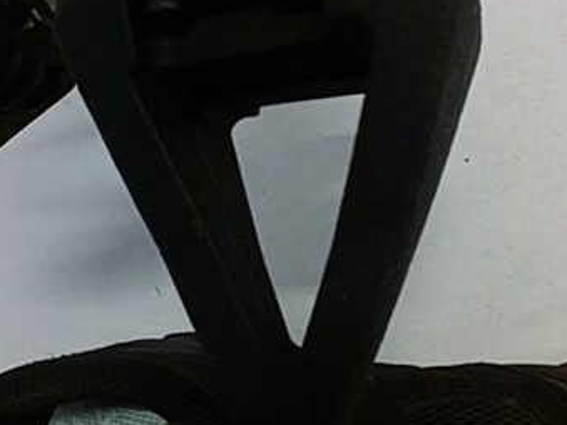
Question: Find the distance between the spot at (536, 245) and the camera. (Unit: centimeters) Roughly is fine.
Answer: roughly 17 cm

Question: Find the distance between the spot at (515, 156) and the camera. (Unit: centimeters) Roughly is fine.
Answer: roughly 19 cm

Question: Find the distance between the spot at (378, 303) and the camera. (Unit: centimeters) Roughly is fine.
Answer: roughly 8 cm

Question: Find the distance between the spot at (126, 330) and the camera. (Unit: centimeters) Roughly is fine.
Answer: roughly 24 cm

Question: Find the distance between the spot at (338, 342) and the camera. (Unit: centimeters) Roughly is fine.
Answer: roughly 8 cm

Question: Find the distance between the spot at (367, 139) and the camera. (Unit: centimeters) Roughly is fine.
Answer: roughly 7 cm

